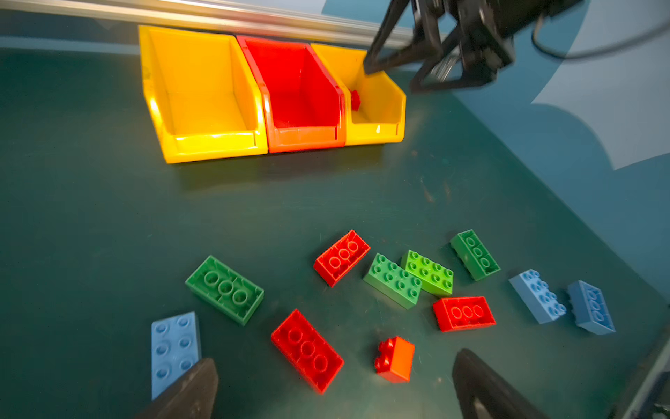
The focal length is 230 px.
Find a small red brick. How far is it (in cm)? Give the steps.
Location: (395, 358)
Edge pixels: (378, 356), (412, 362)
Size in pixels = sqrt((412 - 378)^2 + (362 - 356)^2) = 35 px
Real size: about 3.2 cm
Distance from the camera = focal length * real size / size in pixels = 230 * 3.2 / 35 = 21.0 cm
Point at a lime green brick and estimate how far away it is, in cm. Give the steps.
Location: (430, 271)
Edge pixels: (401, 261), (452, 288)
Size in pixels = sqrt((452 - 401)^2 + (288 - 261)^2) = 58 px
Real size: about 7.0 cm
Distance from the camera = focal length * real size / size in pixels = 230 * 7.0 / 58 = 27.8 cm
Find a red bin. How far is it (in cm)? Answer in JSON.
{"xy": [304, 140], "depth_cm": 32.9}
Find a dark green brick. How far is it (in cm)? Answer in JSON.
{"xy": [393, 281], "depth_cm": 27.3}
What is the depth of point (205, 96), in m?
0.366
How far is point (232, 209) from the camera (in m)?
0.285
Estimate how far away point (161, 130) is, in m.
0.247
